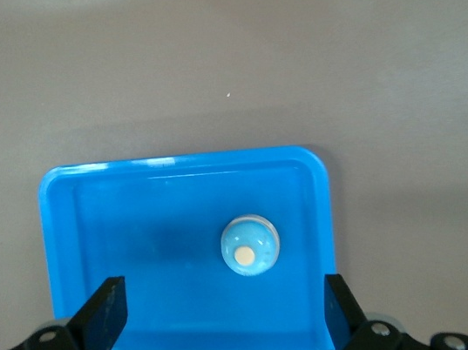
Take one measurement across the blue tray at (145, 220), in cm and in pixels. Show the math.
Actual size ≈ 32.6 cm
Edge pixels: (49, 277), (333, 253)
Size in pixels = √((333 - 49)² + (277 - 253)²) = 285 px
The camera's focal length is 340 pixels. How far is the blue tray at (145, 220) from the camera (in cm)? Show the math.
Depth = focal length · actual size / size in pixels = 340 · 32.6 / 285 = 38.9 cm
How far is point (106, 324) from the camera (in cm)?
12.8
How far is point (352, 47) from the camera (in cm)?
35.2
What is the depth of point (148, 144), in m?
0.397
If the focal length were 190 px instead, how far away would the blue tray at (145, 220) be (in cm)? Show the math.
Depth = focal length · actual size / size in pixels = 190 · 32.6 / 285 = 21.7 cm
